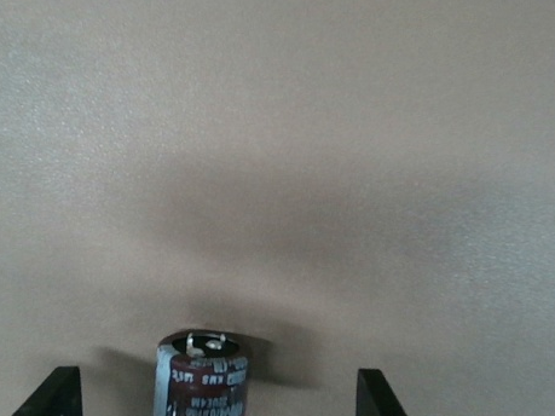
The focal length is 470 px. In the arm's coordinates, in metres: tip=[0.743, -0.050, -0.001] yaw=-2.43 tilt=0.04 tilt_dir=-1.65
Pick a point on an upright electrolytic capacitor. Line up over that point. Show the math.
Upright electrolytic capacitor: at (202, 412)
Where the gripper would land: (218, 394)
Error right in the picture ≈ -0.004 m
Error up in the picture ≈ 0.006 m, ignoring height (the point only appears below the landing spot because of the viewpoint)
Picture right, in the arm's axes = (cos(yaw), sin(yaw)) = (cos(-2.43), sin(-2.43)) = (-0.757, -0.653)
Picture up, in the arm's axes = (-sin(yaw), cos(yaw)) = (0.653, -0.757)
Move = error right × picture right + error up × picture up = -0.004 × (-0.757, -0.653) + 0.006 × (0.653, -0.757) = (0.007, -0.002) m
Target = tip + move = (0.743, -0.050) + (0.007, -0.002) = (0.750, -0.052) m
Length of the move = √(0.007² + (-0.002)²) = 0.007 m
Already lined up (within 0.02 m)? 0.007 < 0.02, so yes
